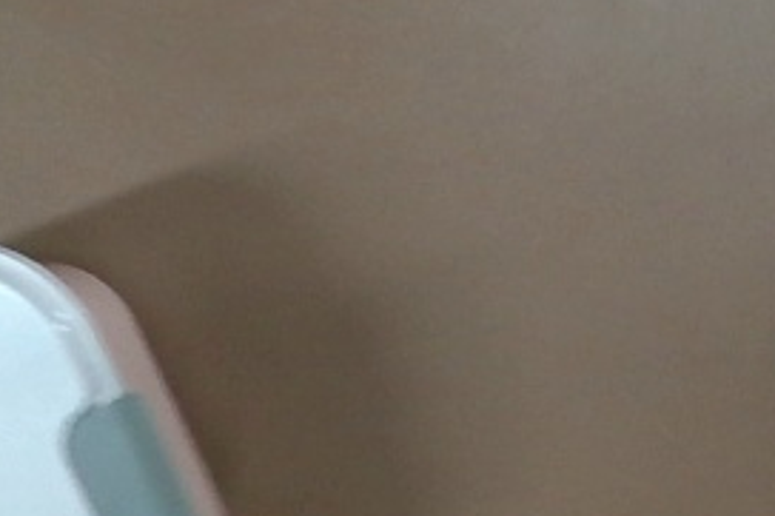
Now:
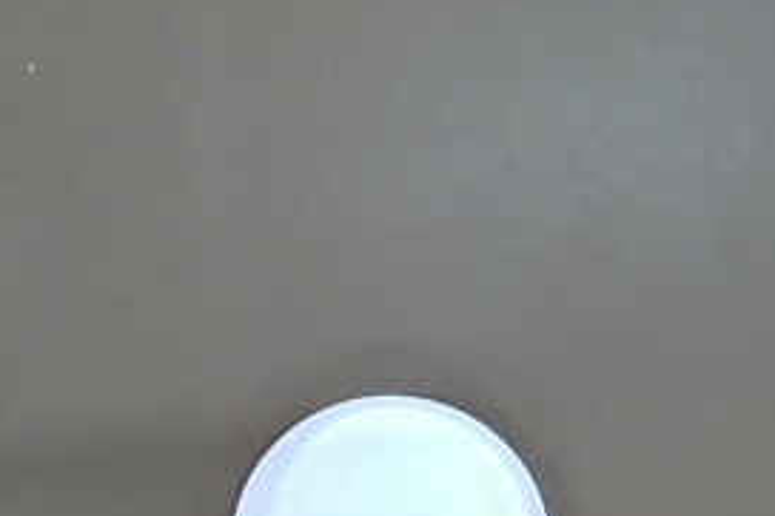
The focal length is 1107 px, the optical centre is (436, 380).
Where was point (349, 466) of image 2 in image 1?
out of view
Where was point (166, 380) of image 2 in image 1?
[690, 283]
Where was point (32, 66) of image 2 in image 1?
out of view
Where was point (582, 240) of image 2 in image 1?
out of view
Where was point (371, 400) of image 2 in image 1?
out of view
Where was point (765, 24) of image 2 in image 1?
out of view
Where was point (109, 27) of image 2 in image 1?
out of view
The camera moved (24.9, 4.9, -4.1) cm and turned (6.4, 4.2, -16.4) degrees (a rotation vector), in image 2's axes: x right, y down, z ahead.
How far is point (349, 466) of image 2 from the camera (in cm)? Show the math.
Match in image 1: out of view, so can't triangulate
Depth by eye ≈ 64.2 cm
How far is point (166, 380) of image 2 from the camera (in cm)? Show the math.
Match in image 1: (690, 283)
Lens distortion: small
With the camera's turn undone = (690, 283) rotated by (-6.4, -4.2, 16.4) degrees = (606, 469)
Parallax in x = 606 - 166 = 440 px
Pixels from centre = 606 - 436 = 170 px
Depth = (focal length × move right - pixels from centre × move ahead) / parallax = (1107 × 24.9 - 170 × (-4.1)) / 440 = (27564.3 - (-697)) / 440 = 28261.3 / 440 = 64.2 cm
